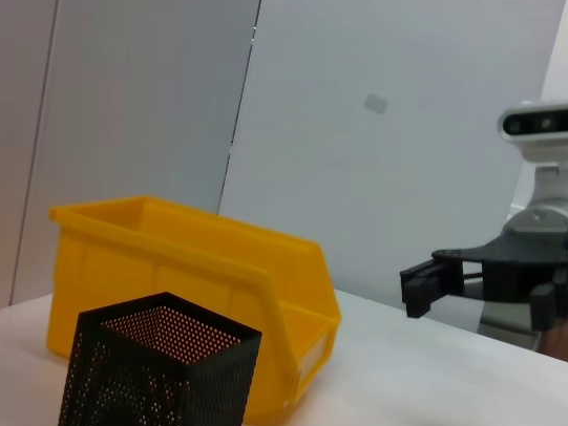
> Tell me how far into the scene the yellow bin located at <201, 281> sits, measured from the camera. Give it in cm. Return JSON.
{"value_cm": 46.0}
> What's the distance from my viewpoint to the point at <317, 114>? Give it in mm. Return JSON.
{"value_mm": 904}
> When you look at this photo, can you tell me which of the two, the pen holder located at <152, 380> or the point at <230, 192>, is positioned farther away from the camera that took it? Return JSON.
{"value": "point at <230, 192>"}
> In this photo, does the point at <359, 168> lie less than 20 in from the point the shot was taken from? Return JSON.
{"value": false}
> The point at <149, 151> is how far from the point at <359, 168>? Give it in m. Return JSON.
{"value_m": 0.306}
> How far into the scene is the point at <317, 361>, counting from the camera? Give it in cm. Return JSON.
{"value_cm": 52.9}
